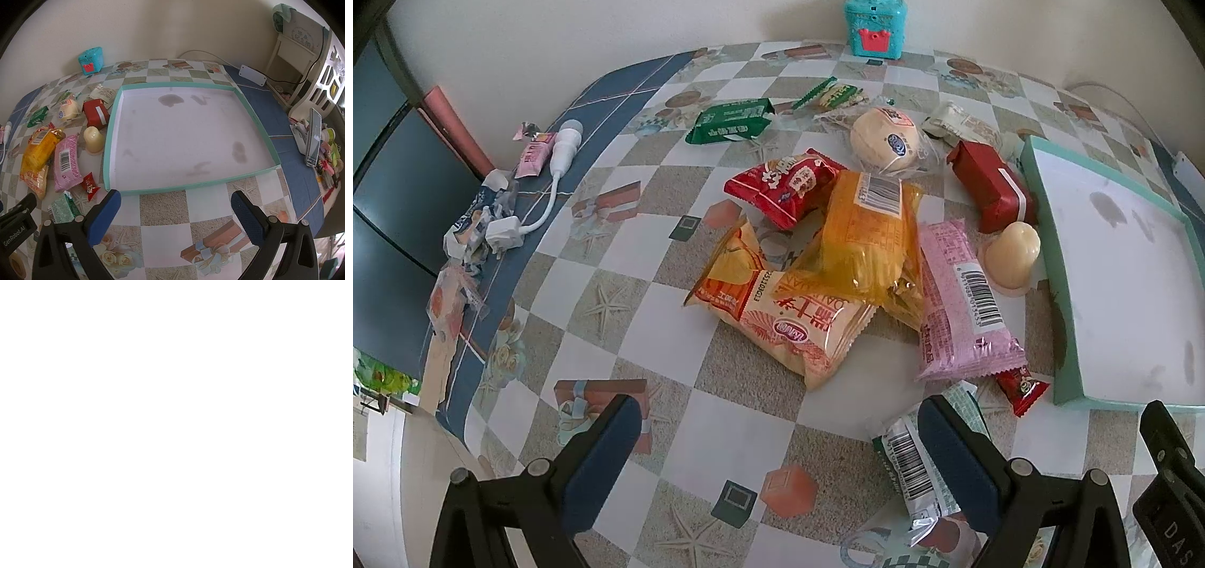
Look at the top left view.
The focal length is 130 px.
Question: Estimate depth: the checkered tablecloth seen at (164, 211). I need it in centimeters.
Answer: Roughly 16.9 cm.

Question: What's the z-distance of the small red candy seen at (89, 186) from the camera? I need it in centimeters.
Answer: Roughly 15.6 cm.

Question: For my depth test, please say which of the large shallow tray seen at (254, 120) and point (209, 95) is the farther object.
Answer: Point (209, 95).

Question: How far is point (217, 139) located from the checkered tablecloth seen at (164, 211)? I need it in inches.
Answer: Roughly 6.2 in.

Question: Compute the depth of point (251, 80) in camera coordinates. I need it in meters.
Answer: Roughly 0.420 m.

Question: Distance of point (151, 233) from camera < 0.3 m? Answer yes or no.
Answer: Yes.

